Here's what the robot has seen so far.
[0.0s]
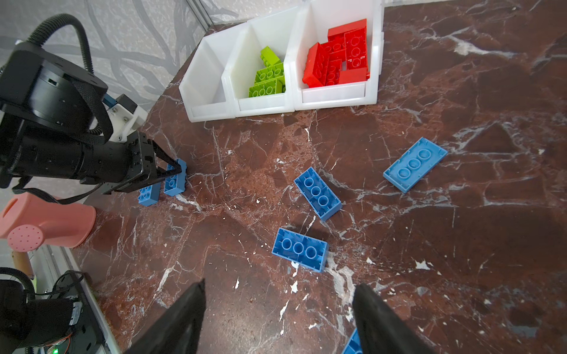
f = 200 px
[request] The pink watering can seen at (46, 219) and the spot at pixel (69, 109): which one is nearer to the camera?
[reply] the spot at pixel (69, 109)
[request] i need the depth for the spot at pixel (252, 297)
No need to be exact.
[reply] roughly 26 centimetres
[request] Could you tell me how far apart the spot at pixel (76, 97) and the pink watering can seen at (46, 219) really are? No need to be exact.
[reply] roughly 34 centimetres
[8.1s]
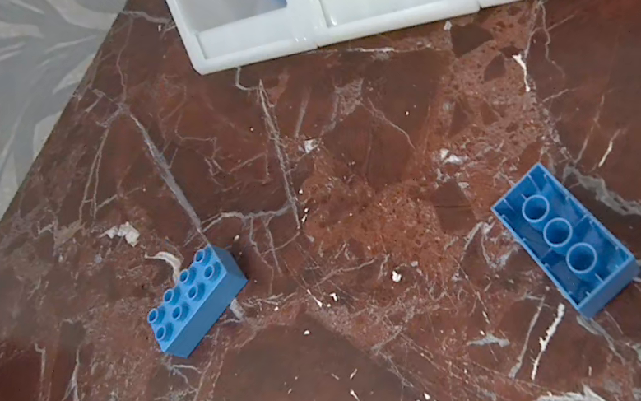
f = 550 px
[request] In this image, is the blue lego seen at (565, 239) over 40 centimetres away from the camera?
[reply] nope
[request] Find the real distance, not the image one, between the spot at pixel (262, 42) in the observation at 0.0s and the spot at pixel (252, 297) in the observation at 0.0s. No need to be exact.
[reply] roughly 45 centimetres
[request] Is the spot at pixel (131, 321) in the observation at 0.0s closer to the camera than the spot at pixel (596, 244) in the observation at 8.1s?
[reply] nope
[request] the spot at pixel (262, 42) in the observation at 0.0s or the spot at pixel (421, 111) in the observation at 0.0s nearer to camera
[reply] the spot at pixel (421, 111) in the observation at 0.0s
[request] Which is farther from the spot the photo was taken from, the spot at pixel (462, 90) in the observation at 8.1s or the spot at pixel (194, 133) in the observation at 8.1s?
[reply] the spot at pixel (194, 133) in the observation at 8.1s
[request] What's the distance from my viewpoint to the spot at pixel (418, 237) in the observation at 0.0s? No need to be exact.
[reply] roughly 22 centimetres
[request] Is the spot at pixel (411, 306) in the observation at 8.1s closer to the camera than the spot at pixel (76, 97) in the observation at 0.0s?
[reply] nope
